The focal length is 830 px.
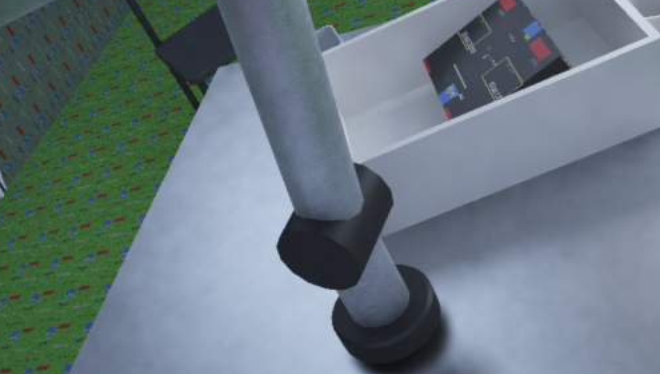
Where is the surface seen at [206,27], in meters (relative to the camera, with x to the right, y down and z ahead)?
(-0.433, -0.556, 2.876)

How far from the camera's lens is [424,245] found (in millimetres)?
1028

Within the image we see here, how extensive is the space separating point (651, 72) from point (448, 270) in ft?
1.047

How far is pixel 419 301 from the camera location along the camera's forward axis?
91.4 cm

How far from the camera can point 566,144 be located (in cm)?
101.6

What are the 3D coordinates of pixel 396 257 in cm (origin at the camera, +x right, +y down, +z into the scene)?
(8.2, 8.7, 103.1)

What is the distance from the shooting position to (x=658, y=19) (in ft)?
3.394

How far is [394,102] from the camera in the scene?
128.0 cm

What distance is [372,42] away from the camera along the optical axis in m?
1.227

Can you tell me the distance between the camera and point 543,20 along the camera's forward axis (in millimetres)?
1241

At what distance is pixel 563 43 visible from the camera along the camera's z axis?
3.986ft

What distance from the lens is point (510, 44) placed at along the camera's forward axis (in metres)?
1.103

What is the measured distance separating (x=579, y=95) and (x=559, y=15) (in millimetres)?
303

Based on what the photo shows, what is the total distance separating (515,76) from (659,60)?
0.167 meters

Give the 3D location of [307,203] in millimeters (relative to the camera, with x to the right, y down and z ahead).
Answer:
(-22, 16, 795)

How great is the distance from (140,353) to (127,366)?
24mm

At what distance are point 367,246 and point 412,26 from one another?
0.498m
